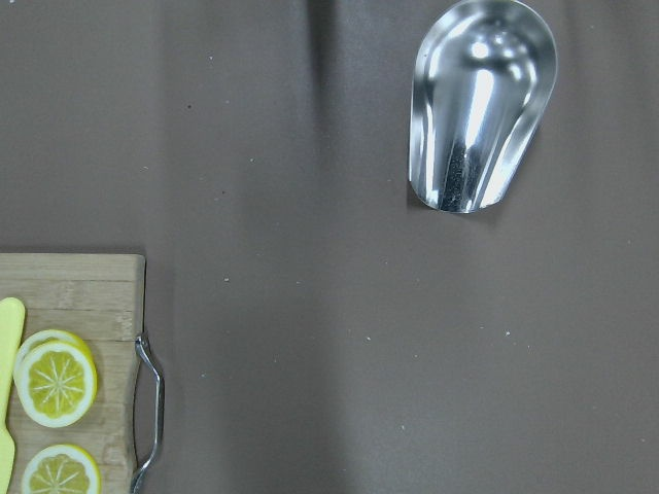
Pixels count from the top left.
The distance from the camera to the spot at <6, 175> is 0.39 m.
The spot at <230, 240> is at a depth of 0.37 m.
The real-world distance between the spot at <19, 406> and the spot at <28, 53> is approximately 0.29 m.
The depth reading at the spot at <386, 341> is 0.36 m.
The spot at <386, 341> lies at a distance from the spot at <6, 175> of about 0.34 m.
